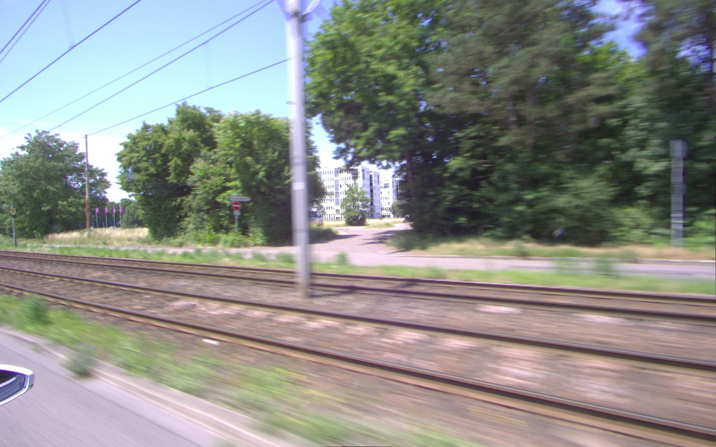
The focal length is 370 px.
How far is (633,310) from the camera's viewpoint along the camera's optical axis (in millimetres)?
6096

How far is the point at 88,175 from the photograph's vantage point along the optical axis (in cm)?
4101

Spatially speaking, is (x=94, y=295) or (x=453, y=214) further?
(x=453, y=214)

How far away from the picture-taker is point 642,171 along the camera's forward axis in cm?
1350

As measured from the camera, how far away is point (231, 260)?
566 inches

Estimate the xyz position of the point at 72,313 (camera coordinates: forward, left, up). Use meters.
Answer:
(6.32, 4.94, -1.37)

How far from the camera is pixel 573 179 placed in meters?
14.2

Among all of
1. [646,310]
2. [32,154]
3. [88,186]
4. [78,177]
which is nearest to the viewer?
[646,310]

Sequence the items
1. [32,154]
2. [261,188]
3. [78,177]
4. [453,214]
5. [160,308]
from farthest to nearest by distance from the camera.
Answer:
[78,177] → [32,154] → [261,188] → [453,214] → [160,308]

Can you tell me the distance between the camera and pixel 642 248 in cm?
1290

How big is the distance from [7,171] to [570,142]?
209ft

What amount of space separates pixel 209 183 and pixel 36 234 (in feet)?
125

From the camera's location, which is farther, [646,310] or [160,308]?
[160,308]

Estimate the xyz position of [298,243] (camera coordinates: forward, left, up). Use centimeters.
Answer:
(736, 120, -24)

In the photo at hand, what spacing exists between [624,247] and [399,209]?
16736 millimetres

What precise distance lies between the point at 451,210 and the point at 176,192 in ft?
76.3

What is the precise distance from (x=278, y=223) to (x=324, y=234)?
219 inches

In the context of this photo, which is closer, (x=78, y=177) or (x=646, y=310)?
(x=646, y=310)

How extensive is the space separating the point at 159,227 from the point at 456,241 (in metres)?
25.8

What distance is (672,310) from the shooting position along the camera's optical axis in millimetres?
6110

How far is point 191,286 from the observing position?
9.28 meters

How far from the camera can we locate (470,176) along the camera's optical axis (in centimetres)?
1916

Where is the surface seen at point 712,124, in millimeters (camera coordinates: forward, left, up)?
(12834, -12417, 3582)
